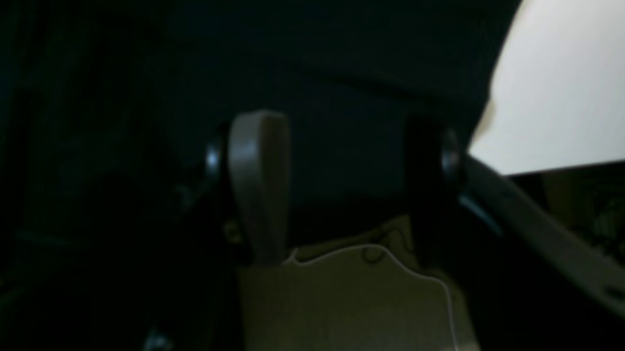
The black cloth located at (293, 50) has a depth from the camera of 15.3 cm.
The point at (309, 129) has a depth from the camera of 15.3 cm.
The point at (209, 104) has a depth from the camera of 15.0 cm.
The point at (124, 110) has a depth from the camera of 14.3 cm.
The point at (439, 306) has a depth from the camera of 90.7 cm.
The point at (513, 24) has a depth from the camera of 16.5 cm.
